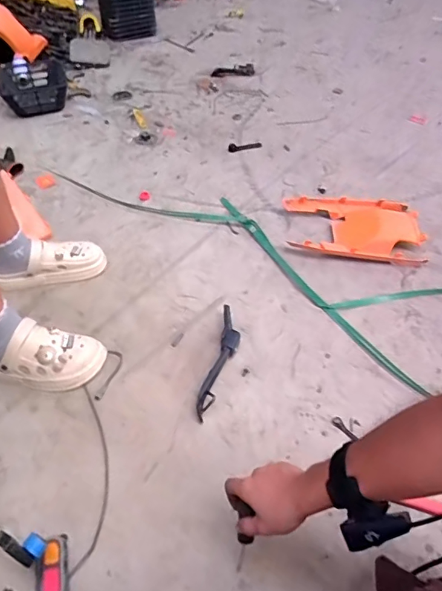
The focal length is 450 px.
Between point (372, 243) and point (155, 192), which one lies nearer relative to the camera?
point (372, 243)

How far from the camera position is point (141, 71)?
2031 millimetres

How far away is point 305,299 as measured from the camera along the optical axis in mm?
1066

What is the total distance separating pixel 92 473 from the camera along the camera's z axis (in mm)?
790

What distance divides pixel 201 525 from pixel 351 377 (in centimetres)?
40.8

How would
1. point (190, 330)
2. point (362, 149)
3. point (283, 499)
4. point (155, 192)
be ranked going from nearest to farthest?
1. point (283, 499)
2. point (190, 330)
3. point (155, 192)
4. point (362, 149)

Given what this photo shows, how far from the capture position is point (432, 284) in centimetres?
109.9

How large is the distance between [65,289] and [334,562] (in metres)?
0.800

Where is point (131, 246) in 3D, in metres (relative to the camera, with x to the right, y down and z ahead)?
(-0.235, -0.129, 1.187)

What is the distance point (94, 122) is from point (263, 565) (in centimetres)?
155.4

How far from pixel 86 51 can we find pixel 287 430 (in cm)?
203.1

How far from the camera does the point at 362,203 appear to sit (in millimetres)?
1278

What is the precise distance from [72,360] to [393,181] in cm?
110.3

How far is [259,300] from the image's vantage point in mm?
1066

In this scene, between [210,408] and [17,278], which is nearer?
[210,408]

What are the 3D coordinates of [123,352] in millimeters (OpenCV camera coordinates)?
(-208, 119, 966)

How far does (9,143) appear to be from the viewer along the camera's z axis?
154.6 cm

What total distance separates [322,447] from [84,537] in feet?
1.392

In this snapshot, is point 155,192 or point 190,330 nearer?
point 190,330

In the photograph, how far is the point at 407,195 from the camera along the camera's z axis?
1.387m

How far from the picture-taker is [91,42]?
7.174ft

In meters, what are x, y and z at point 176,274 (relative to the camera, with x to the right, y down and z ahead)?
(-0.111, -0.052, 1.120)

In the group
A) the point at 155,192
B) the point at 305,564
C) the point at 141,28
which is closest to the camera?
the point at 305,564
